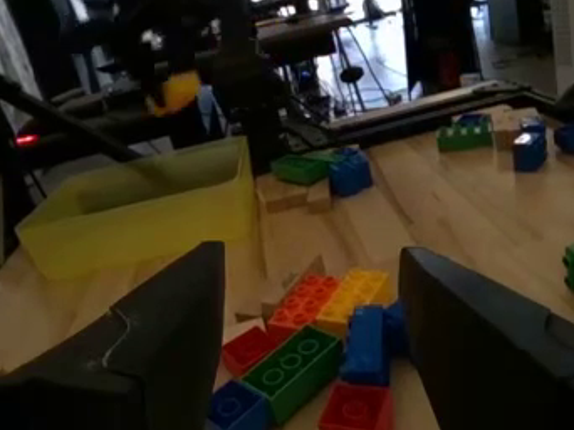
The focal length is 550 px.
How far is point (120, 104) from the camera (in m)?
1.193
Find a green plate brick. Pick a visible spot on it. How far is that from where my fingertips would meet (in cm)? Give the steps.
Where the fingertips would meet: at (320, 265), depth ≈ 10.9 cm
Green plate brick: at (292, 372), depth ≈ 33.5 cm
Forward = object depth - fingertip depth = 33.5 - 10.9 = 22.6 cm
Right of the fingertips ≈ 0.5 cm
Down from the fingertips ≈ 10.4 cm
Total distance = √(forward² + right² + down²) = √(22.6² + 0.5² + 10.4²) = 24.9 cm
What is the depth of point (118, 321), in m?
0.072
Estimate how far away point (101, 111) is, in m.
1.212
